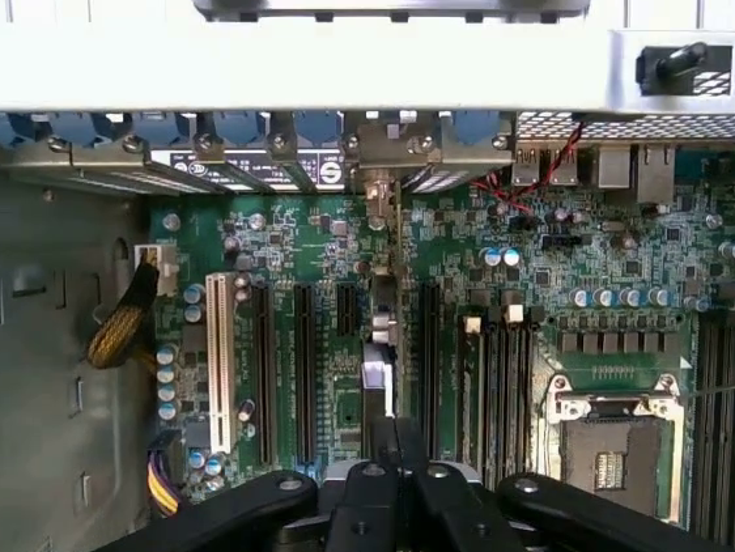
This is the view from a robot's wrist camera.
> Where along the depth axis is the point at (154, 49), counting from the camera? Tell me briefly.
Close to 96mm.
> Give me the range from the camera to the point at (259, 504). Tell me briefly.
About 93mm from the camera.
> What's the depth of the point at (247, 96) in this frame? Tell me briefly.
Estimated at 99mm.
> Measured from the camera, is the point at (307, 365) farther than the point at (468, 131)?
yes
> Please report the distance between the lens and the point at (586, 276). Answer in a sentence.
It's roughly 260mm from the lens.
